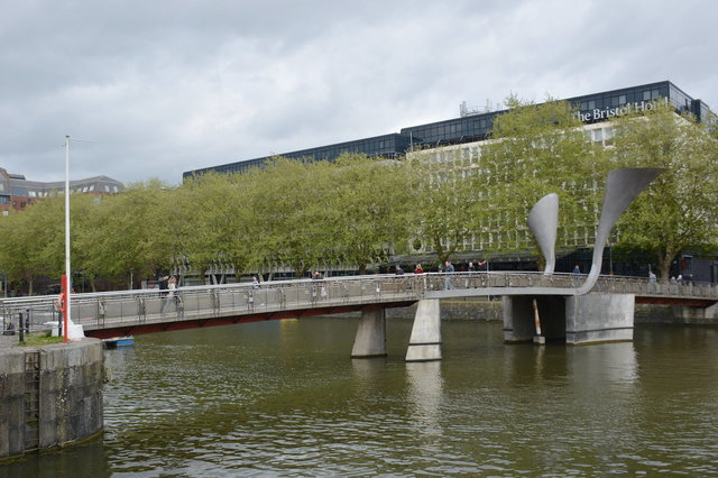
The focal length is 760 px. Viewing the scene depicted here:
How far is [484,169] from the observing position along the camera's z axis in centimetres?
7456

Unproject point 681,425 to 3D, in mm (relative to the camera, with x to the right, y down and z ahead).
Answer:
(10679, 6185, 25000)

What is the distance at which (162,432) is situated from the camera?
25453 millimetres

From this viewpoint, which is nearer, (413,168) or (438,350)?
(438,350)

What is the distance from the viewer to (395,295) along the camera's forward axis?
4212 centimetres

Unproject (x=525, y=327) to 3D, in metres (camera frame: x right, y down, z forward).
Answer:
(11.87, 6.28, 53.81)

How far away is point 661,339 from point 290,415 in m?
35.5

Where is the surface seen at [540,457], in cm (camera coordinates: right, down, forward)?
(514, 619, 2142)

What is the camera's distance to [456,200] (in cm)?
7444

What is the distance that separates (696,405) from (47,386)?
2270cm

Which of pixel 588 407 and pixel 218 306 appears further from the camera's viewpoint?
pixel 218 306

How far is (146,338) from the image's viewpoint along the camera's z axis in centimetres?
6319

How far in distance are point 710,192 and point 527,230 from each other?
15.7 m

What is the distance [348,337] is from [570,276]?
18.4 m

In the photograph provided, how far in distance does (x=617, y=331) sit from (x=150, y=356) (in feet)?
103

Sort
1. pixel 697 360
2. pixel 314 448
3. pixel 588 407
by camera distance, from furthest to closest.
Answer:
pixel 697 360 → pixel 588 407 → pixel 314 448

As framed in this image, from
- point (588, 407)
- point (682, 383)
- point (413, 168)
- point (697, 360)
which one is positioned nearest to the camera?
point (588, 407)

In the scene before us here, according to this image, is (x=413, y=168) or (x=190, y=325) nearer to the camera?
(x=190, y=325)

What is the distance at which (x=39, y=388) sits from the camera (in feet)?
68.7

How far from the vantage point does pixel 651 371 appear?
3709 cm

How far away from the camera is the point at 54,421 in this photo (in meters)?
21.4

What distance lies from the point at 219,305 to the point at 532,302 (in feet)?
89.2

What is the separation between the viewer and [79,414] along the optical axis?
22.3 meters
